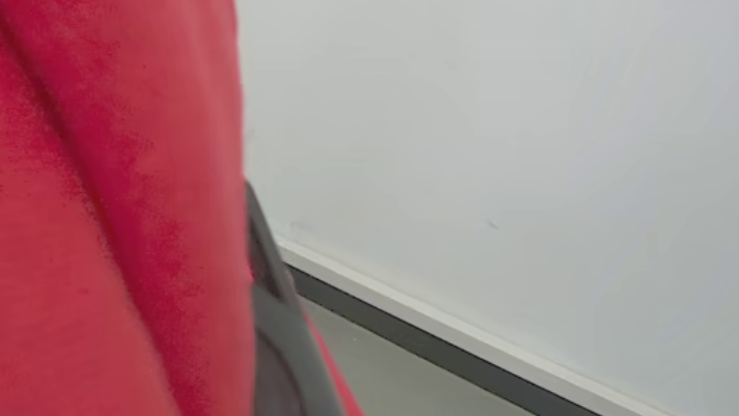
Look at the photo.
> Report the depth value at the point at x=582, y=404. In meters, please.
~0.759 meters
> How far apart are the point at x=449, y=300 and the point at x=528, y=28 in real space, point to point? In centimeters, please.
~31.2 centimeters
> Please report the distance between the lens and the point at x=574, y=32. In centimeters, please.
~59.4 centimeters
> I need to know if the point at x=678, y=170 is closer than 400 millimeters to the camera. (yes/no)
no
